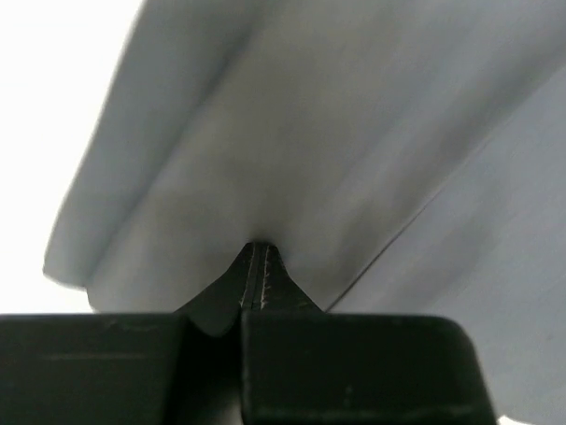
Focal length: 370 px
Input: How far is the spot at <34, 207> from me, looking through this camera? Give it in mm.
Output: 132 millimeters
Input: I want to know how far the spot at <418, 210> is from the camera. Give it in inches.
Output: 5.8 inches
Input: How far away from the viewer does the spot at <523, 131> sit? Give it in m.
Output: 0.129 meters
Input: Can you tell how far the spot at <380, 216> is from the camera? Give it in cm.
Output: 14.9 centimeters
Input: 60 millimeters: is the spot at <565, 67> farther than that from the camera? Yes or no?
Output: Yes
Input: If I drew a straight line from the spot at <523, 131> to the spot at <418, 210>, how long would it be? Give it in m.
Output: 0.045 meters
